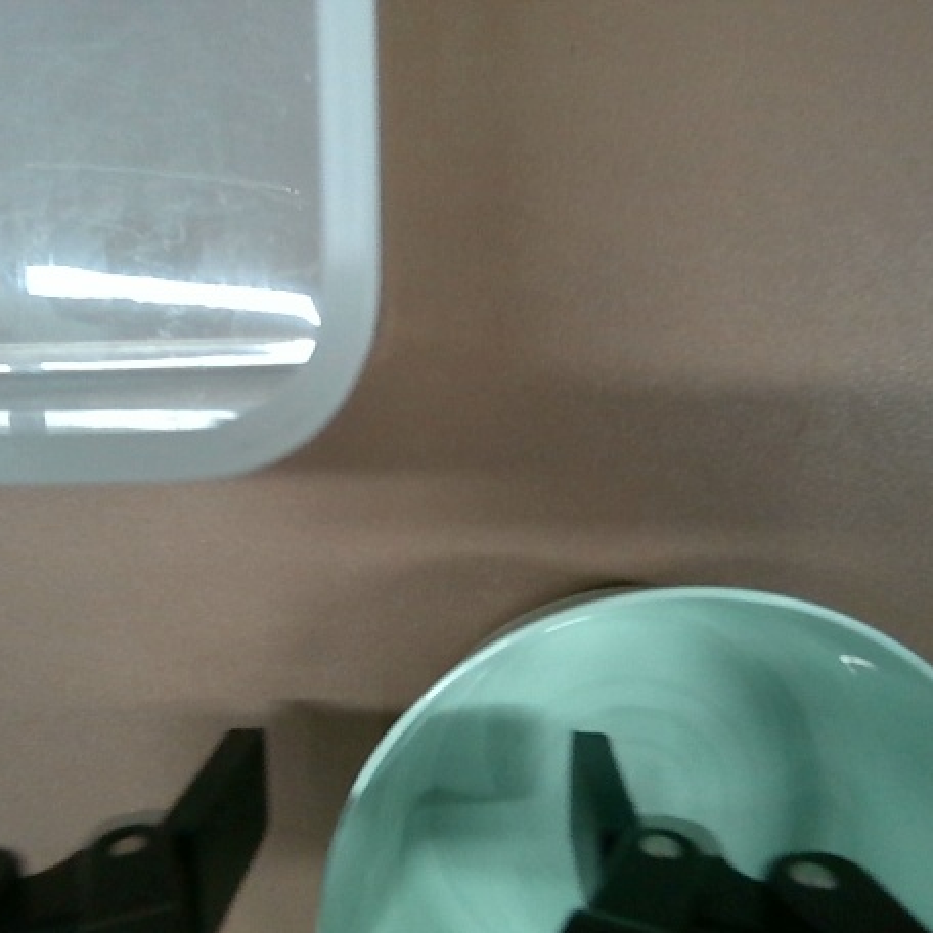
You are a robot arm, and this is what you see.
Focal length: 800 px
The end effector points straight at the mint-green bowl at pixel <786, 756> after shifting eight centimetres right and one centimetre up.
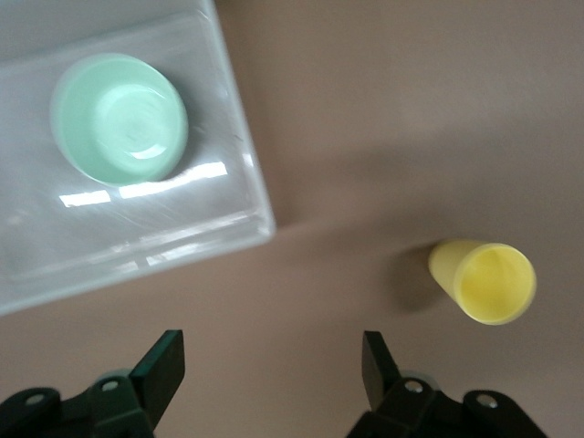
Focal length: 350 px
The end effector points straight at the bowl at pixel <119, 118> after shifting seventeen centimetres left and fifteen centimetres up.
